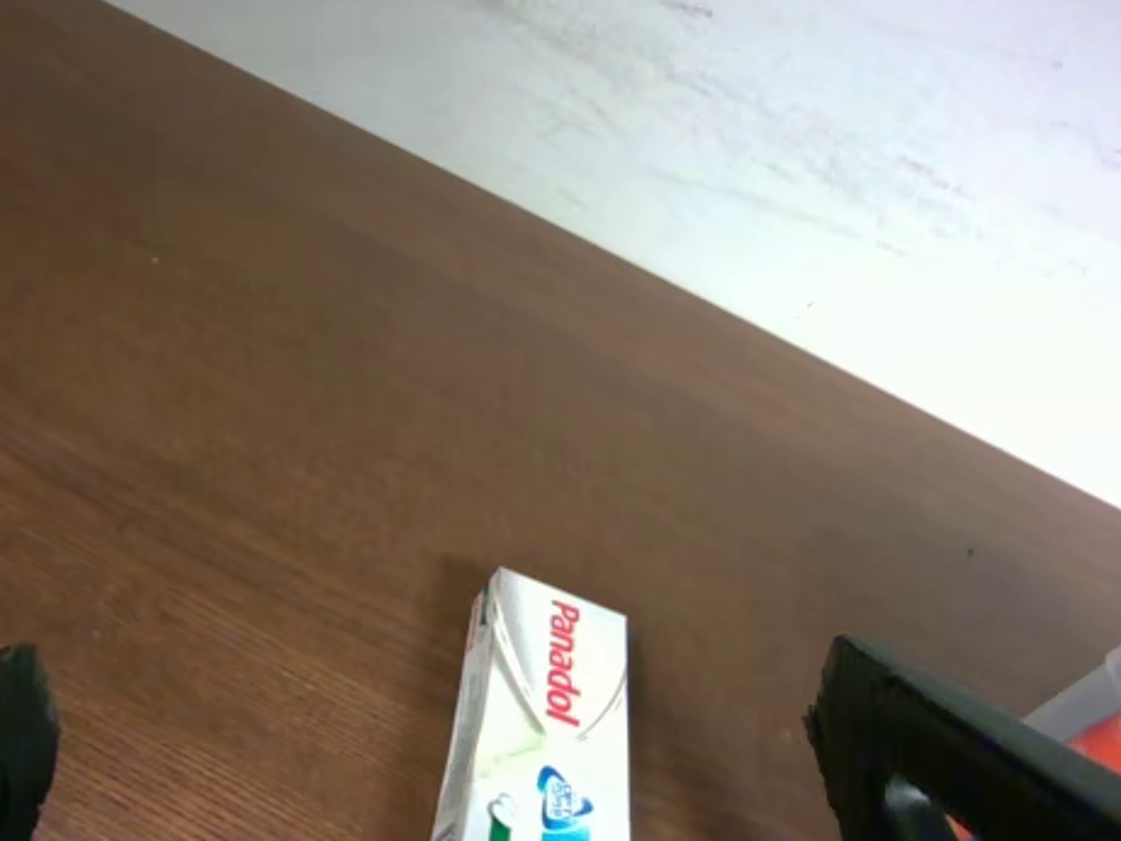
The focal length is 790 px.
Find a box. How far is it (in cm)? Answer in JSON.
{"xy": [533, 788], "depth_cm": 22.2}
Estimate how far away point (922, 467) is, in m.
0.521
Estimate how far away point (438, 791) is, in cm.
24.1
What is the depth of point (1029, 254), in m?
0.518
